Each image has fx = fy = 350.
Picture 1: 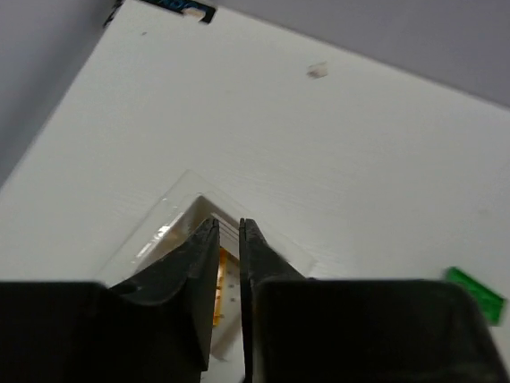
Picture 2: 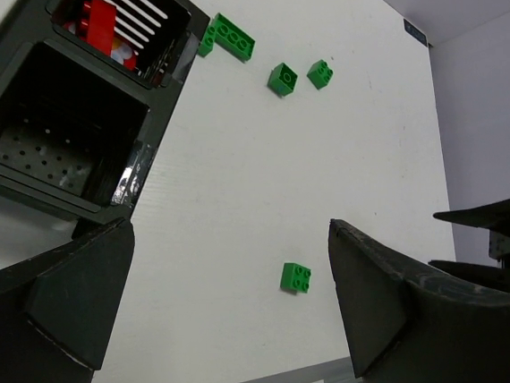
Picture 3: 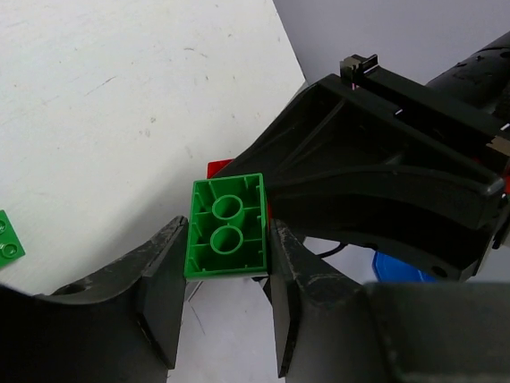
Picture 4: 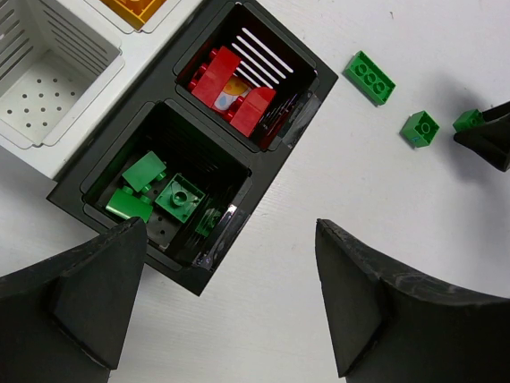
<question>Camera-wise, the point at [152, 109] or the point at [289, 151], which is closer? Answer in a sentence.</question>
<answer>The point at [152, 109] is the nearer one.</answer>
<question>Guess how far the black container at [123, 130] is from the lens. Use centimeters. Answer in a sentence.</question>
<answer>The depth is 20.6 cm.</answer>
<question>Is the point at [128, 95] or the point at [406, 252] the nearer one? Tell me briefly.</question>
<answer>Looks like the point at [128, 95].</answer>
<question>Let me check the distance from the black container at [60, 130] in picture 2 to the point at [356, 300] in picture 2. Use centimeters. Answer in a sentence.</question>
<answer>I'd say 28.4 cm.</answer>
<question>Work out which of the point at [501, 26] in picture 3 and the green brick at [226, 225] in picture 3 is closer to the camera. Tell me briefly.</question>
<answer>Should be the green brick at [226, 225] in picture 3.</answer>
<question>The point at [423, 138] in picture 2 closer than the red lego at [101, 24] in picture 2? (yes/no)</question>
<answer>No</answer>
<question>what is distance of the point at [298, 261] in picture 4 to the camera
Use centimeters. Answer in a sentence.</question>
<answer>It's 38.9 cm away.</answer>
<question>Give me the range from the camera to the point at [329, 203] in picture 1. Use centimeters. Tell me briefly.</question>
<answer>Around 39.6 cm.</answer>
